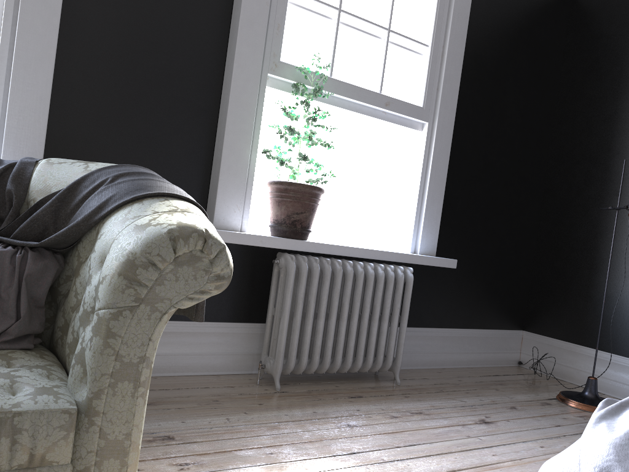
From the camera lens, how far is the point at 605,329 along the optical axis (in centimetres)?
445

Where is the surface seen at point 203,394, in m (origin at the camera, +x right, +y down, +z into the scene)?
(-0.61, 0.82, 3.00)

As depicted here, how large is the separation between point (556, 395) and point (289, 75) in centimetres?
303

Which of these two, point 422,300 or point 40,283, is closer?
point 40,283

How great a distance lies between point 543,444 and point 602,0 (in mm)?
3904

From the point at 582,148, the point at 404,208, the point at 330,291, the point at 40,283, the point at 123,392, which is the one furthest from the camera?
the point at 582,148

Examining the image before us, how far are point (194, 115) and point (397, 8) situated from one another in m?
1.71

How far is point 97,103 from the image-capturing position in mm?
2952

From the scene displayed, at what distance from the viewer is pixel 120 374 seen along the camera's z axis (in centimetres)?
149

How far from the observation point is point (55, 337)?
1931 mm

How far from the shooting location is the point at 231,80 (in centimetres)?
320

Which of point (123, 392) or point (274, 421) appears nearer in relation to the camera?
point (123, 392)

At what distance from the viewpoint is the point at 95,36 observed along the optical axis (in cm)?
291

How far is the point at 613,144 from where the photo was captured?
4.55 m

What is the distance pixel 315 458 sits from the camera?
237 centimetres

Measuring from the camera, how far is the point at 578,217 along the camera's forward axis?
4.74 metres

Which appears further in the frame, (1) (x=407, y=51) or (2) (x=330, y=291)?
(1) (x=407, y=51)

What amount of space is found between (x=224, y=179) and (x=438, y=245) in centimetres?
197

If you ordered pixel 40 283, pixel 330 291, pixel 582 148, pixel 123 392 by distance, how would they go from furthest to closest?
pixel 582 148, pixel 330 291, pixel 40 283, pixel 123 392

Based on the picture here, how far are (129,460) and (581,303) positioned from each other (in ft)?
13.7

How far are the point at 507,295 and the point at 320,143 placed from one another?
2.58 metres

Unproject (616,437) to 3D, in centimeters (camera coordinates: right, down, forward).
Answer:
(91, 57, 163)

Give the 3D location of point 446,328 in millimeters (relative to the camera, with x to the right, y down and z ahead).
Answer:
(1099, 680, 4543)
